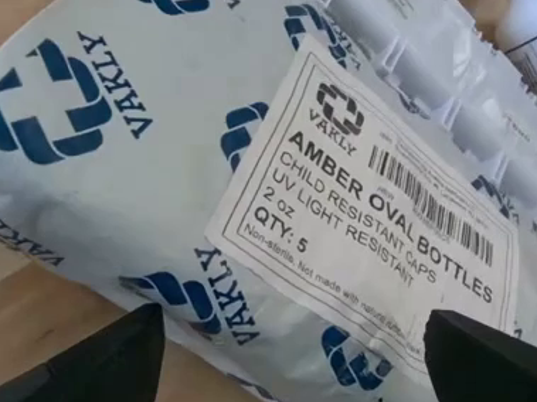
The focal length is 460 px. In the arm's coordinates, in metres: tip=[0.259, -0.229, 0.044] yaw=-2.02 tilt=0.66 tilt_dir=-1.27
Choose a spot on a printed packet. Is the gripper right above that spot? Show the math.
Printed packet: at (220, 198)
Going straight down, the gripper lands at: (295, 324)
Error right in the image: about -0.020 m
Error up in the image: about 0.028 m
Image right, in the arm's axes = (cos(yaw), sin(yaw)) = (cos(-2.02), sin(-2.02)) = (-0.434, -0.901)
Image up, in the arm's axes = (-sin(yaw), cos(yaw)) = (0.901, -0.434)
Move = error right * image right + error up * image up = -0.020 * (-0.434, -0.901) + 0.028 * (0.901, -0.434) = (0.034, 0.006) m
Target = tip + move = (0.259, -0.229) + (0.034, 0.006) = (0.293, -0.223) m
Distance to move = sqrt(0.034^2 + 0.006^2) = 0.035 m
Lined up (within 0.02 m)? 0.035 >= 0.02, so no
